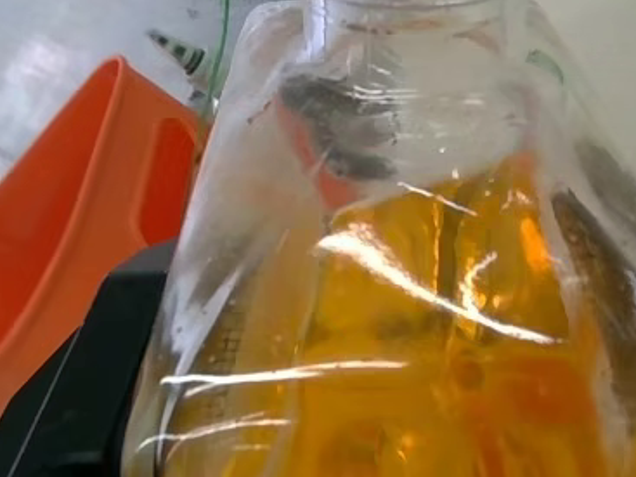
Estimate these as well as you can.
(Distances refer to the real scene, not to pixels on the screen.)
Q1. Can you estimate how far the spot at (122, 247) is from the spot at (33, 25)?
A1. About 55.5 cm

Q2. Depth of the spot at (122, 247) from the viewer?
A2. About 26.8 cm

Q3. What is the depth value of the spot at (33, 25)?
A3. About 71.8 cm

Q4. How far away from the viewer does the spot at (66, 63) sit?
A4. About 73.7 cm

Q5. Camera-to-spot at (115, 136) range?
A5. About 29.1 cm

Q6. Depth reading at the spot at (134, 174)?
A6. About 28.9 cm

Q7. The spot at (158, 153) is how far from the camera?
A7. About 30.5 cm

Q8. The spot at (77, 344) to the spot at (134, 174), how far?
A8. About 22.9 cm

